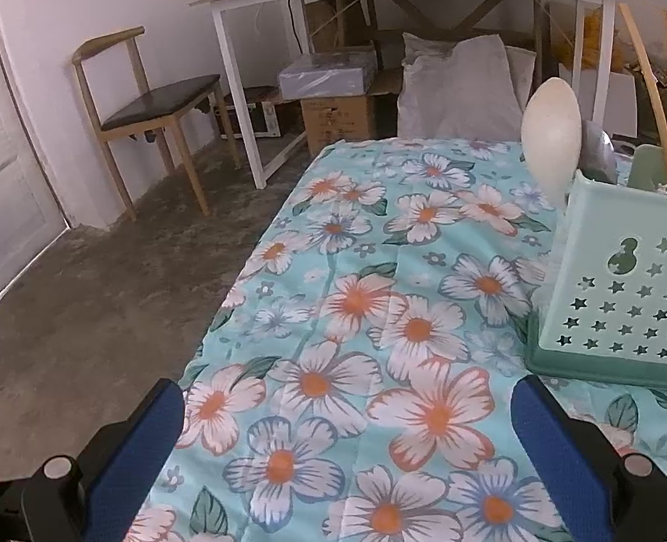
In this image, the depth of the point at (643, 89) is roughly 134.7 centimetres.
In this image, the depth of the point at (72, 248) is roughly 140.8 centimetres.
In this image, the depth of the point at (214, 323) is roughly 33.1 centimetres.
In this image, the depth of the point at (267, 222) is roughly 132.6 centimetres.
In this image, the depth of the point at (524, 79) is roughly 132.7 centimetres.
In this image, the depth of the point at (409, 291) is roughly 28.9 centimetres.
